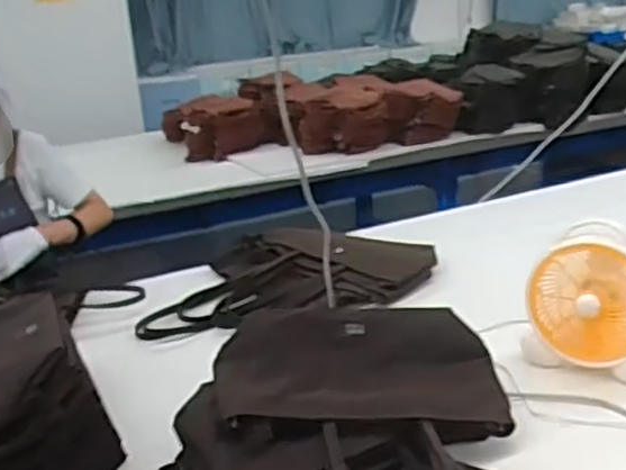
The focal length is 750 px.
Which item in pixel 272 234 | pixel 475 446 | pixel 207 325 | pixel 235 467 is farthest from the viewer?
pixel 272 234

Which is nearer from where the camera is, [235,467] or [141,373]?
[235,467]

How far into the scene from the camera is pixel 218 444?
1.019 m

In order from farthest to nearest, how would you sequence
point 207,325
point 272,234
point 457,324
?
1. point 272,234
2. point 207,325
3. point 457,324

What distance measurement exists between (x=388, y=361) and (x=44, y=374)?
0.502m

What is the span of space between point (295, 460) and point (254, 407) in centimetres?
9.2

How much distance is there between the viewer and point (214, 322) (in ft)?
5.720

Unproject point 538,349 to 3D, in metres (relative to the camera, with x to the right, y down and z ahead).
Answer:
(0.410, 0.207, 1.354)

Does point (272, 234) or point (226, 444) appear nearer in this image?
point (226, 444)

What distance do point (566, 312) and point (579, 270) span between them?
0.095 meters

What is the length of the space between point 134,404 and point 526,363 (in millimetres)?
699

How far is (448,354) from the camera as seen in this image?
1190 mm

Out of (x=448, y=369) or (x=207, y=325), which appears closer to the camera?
(x=448, y=369)

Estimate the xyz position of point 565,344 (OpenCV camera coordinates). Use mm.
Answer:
(438, 190, 1292)

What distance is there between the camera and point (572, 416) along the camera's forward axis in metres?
1.174

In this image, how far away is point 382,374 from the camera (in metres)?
1.135

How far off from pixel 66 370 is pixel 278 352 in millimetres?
306

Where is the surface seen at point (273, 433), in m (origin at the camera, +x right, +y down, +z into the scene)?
(-0.053, 0.269, 1.012)

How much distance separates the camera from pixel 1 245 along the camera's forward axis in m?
2.116

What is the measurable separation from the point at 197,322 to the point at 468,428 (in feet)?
2.640

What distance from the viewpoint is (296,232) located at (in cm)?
211.9

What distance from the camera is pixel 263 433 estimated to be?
3.329 feet

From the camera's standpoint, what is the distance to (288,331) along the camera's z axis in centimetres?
117.6
